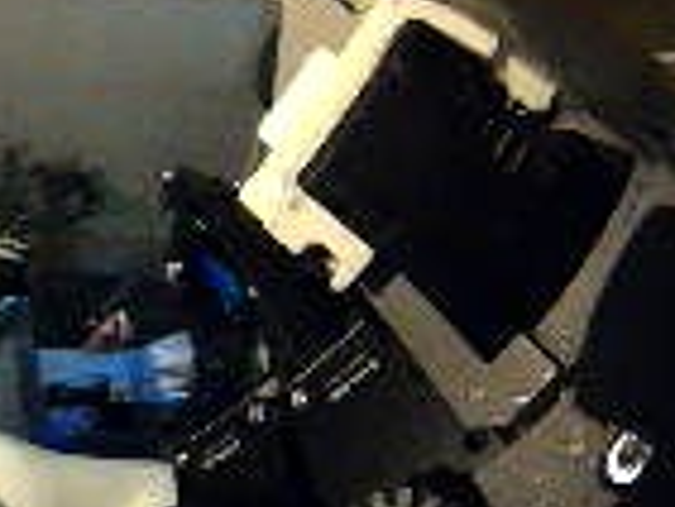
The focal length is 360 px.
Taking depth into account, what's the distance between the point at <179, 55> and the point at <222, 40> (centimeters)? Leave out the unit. 25.3
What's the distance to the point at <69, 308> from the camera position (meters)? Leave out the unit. 2.009
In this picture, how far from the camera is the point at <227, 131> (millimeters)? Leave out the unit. 2030
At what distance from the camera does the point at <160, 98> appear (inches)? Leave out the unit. 65.7
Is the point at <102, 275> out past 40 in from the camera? Yes.
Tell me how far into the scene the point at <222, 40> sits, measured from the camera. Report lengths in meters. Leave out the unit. 1.643
